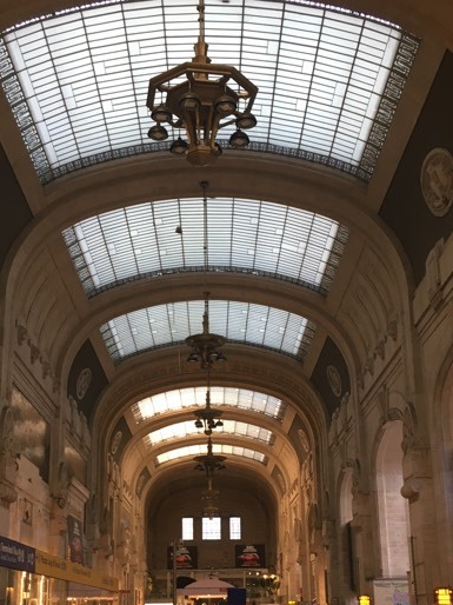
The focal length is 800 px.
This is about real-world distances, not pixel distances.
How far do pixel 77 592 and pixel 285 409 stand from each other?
23442 millimetres

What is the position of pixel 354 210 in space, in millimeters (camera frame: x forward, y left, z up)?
(20670, -3261, 2322)

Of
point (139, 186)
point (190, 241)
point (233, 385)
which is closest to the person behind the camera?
point (139, 186)

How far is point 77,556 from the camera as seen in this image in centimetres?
2715

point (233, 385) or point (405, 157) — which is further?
point (233, 385)

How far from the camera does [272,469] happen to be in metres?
52.2

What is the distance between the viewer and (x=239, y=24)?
17.9m

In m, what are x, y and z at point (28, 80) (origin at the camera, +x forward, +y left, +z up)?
(17.74, 4.28, 4.76)

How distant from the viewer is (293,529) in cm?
4408

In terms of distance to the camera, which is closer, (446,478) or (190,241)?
(446,478)

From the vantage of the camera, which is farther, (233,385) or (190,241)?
(233,385)

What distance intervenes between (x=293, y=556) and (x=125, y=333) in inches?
755

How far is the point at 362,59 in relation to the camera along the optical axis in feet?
58.5

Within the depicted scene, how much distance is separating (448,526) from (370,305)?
27.3ft

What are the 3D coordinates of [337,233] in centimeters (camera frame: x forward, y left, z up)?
(2384, -325, 200)

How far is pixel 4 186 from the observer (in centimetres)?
1835

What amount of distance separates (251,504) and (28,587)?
54.6 metres

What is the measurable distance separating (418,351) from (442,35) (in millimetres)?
7604

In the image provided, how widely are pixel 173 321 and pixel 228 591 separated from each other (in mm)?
12214

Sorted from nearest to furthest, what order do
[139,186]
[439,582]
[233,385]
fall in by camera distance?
[439,582] < [139,186] < [233,385]

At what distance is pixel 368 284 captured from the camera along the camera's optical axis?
2311 centimetres

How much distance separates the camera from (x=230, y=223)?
25841 mm

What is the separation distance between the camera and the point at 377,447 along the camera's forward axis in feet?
78.0
